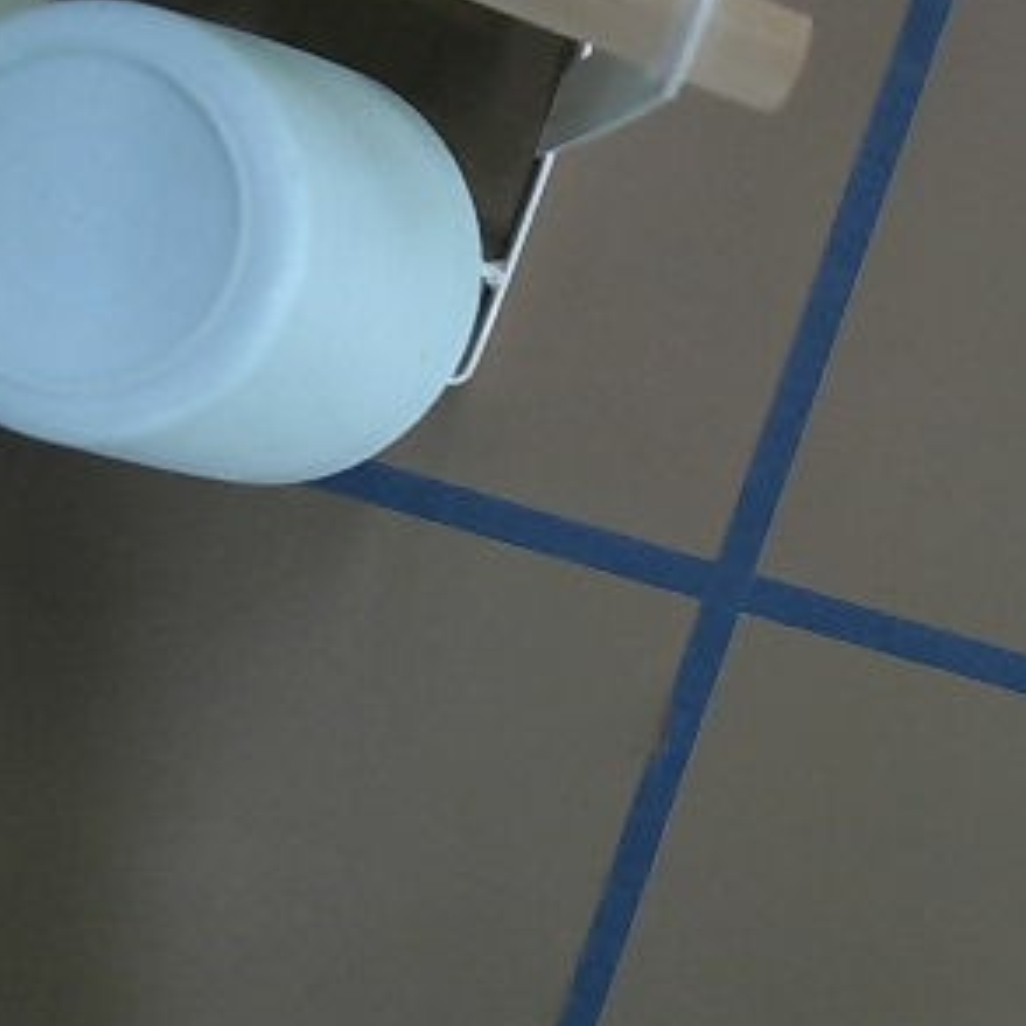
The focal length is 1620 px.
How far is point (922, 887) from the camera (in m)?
0.408
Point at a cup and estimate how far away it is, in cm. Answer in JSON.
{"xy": [180, 246], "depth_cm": 20.2}
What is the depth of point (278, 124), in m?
0.205
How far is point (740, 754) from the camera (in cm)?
39.6
